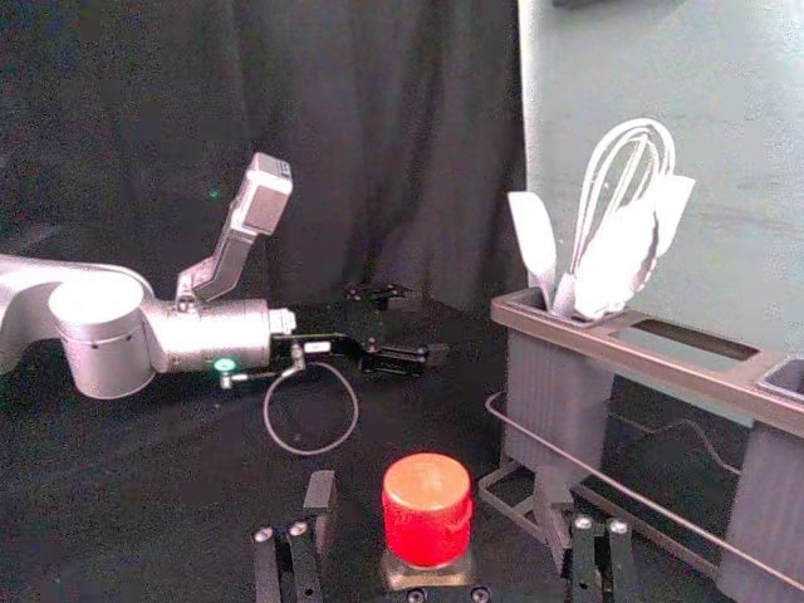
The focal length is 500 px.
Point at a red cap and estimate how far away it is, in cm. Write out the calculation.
Position in the image: (427, 509)
Edges: (382, 510), (472, 510)
Span in pixels = 472 − 382 = 90 px
Physical span ≈ 3.0 cm
Depth = focal length × physical span ÷ span in pixels = 500 × 3.0 ÷ 90 = 16.7 cm
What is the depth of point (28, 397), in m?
0.554
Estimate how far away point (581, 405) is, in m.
0.312
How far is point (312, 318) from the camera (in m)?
0.434
